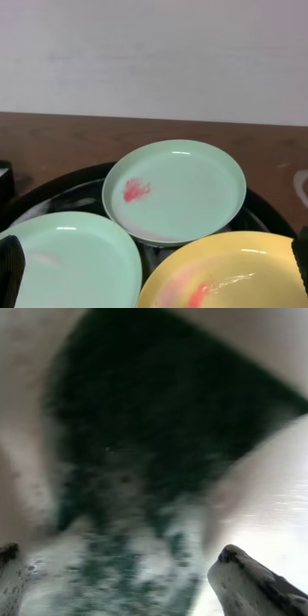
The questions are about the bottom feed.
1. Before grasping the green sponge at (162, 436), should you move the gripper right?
yes
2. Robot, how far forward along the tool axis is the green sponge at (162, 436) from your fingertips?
0.015 meters
